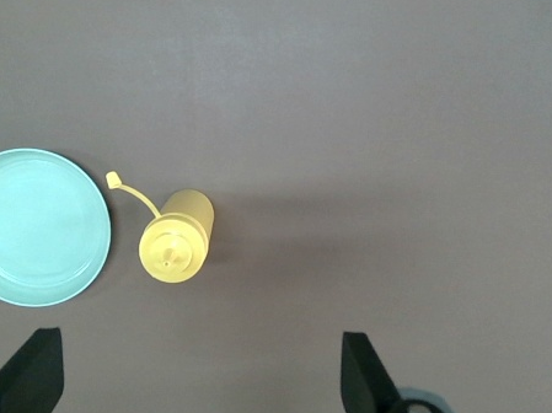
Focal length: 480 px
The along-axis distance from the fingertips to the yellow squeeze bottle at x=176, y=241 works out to 26.6 centimetres.
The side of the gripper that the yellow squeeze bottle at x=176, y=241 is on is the left.
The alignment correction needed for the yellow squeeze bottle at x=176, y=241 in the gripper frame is 4.2 centimetres left and 3.6 centimetres down.
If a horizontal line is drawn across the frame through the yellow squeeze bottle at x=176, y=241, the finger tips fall below it.
